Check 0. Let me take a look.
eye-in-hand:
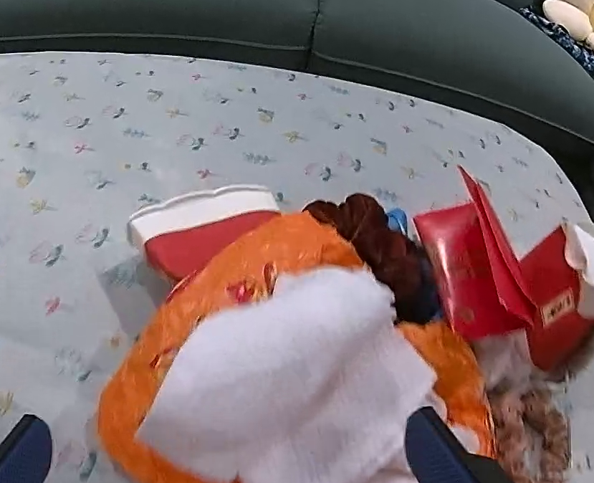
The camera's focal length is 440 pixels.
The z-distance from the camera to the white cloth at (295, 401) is one hundred fifty-one millimetres.
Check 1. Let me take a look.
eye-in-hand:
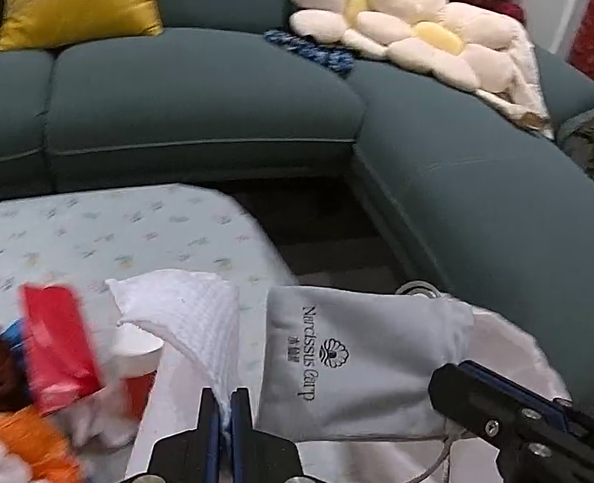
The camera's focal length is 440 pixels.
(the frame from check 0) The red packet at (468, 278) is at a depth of two hundred thirty-one millimetres.
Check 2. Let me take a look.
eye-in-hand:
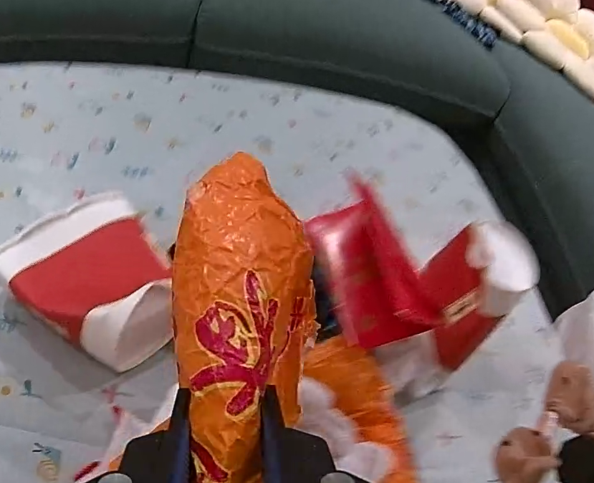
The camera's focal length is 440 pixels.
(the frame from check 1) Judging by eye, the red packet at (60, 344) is two hundred fifty-four millimetres from the camera.
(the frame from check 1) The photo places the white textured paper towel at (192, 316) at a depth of one hundred thirty-six millimetres.
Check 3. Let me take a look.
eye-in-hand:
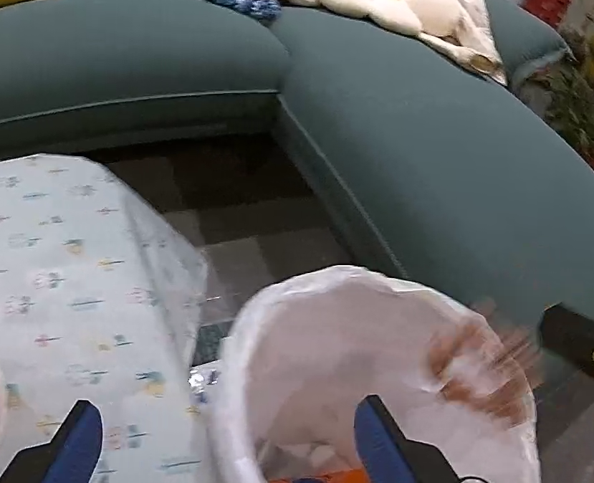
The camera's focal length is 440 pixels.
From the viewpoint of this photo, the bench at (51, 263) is three hundred millimetres away.
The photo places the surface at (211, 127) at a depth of eight hundred eighty-eight millimetres.
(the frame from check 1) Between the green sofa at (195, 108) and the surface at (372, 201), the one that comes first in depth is the green sofa at (195, 108).
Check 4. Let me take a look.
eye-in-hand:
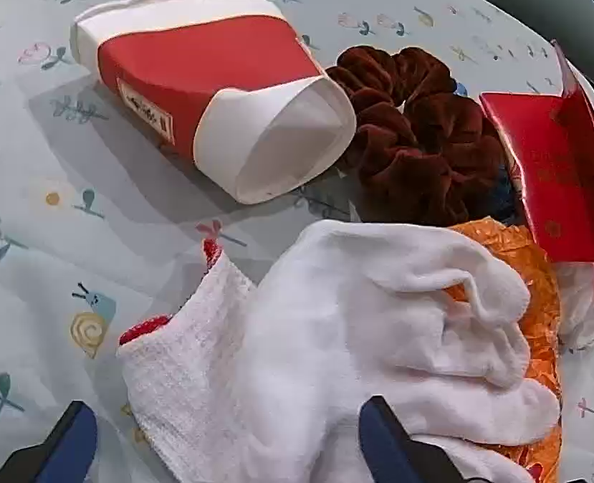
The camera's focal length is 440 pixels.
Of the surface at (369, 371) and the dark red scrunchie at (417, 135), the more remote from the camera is the dark red scrunchie at (417, 135).
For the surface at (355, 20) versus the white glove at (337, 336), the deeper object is the surface at (355, 20).
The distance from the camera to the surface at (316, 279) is one hundred twenty millimetres.
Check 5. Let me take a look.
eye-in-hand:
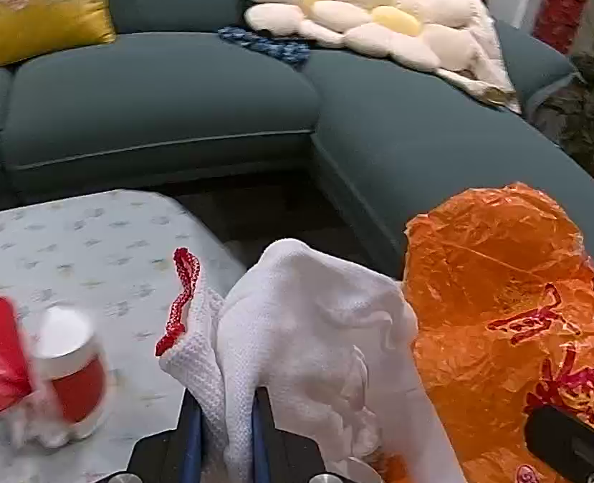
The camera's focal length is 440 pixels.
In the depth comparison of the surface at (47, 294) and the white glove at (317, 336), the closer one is the white glove at (317, 336).
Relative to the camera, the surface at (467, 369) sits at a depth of one hundred forty-seven millimetres.
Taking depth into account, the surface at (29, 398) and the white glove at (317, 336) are two hundred forty-one millimetres apart.
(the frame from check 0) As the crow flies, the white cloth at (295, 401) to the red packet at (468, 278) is one hundred thirty millimetres.
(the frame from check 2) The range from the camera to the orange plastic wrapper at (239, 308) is one hundred four millimetres.
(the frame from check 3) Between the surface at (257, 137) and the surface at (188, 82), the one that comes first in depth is the surface at (188, 82).
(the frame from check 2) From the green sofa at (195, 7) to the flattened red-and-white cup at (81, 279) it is six hundred forty-one millimetres.
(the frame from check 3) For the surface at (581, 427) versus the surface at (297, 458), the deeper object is the surface at (581, 427).
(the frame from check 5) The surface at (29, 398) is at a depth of two hundred fifty-five millimetres.
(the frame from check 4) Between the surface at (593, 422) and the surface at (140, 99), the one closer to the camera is the surface at (140, 99).
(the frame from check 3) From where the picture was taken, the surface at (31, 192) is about three hundred forty-five millimetres away.
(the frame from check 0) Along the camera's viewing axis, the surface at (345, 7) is seven hundred twenty-five millimetres out.
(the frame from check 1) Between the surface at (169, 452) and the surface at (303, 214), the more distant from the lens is the surface at (303, 214).
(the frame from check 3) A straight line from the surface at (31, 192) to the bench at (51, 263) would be ninety-four millimetres long.
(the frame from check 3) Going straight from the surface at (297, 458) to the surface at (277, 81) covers seven hundred five millimetres.
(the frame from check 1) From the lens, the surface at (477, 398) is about one hundred thirty-five millimetres away.
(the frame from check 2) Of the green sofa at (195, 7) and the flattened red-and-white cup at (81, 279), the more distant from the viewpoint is the green sofa.
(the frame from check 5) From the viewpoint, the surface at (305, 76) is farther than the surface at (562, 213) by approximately nine hundred four millimetres.
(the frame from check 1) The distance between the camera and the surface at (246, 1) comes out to one thousand one hundred ninety-five millimetres.
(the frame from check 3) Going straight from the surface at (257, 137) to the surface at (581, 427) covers one thousand two hundred ten millimetres.
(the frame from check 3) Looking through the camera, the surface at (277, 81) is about eight hundred sixty-five millimetres away.
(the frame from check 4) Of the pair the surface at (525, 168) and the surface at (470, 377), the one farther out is the surface at (525, 168).
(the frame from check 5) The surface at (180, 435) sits eighty-nine millimetres from the camera.
